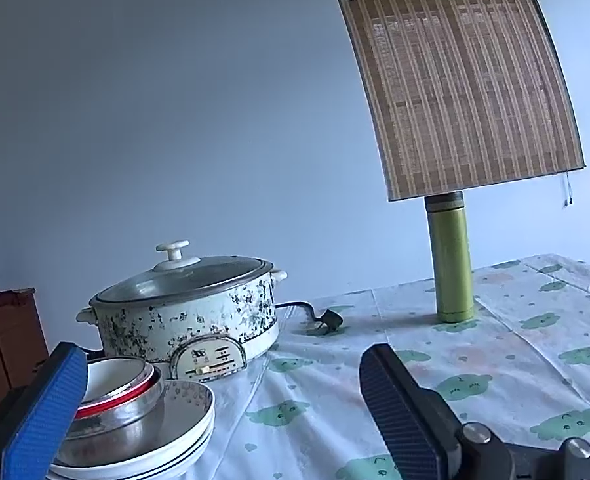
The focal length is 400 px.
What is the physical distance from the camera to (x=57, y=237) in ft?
6.867

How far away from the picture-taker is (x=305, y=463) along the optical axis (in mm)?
295

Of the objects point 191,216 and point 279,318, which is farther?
point 191,216

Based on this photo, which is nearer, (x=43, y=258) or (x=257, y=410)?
(x=257, y=410)

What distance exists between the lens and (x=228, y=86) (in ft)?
6.287

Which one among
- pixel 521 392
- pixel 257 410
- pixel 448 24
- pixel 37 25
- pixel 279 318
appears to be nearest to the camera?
pixel 521 392

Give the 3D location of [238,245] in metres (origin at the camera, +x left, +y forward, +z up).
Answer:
(0.277, 1.989, -0.030)

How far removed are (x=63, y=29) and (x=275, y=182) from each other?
168.1 centimetres

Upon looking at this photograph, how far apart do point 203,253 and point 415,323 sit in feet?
5.130

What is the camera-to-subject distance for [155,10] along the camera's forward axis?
6.247 feet

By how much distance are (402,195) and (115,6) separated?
1.938 m

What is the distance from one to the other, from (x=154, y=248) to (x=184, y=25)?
1.233 meters

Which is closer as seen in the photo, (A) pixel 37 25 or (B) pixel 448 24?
(B) pixel 448 24

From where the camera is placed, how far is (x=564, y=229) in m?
1.814

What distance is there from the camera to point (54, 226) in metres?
2.086

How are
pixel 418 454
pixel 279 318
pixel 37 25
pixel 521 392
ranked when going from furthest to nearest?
1. pixel 37 25
2. pixel 279 318
3. pixel 521 392
4. pixel 418 454

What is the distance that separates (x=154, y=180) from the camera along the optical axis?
199.8cm

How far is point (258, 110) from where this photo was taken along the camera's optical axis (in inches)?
75.49

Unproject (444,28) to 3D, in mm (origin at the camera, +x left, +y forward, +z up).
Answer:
(-830, 1804, 1079)

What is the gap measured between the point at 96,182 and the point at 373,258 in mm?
1534

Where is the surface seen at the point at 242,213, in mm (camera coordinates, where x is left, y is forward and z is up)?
(259, 1973, 129)

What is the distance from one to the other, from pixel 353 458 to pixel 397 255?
1.694 m

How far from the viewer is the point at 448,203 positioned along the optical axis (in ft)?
1.808
